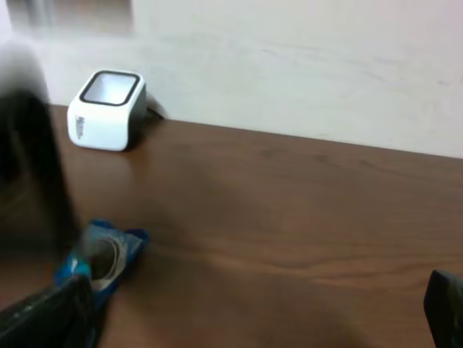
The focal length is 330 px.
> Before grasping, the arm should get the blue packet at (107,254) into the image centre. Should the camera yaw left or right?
left
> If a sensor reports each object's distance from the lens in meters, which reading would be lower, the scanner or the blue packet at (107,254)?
the blue packet
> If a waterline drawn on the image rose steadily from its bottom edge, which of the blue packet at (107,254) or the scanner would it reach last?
the scanner
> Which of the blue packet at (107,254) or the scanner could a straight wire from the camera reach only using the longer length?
the scanner
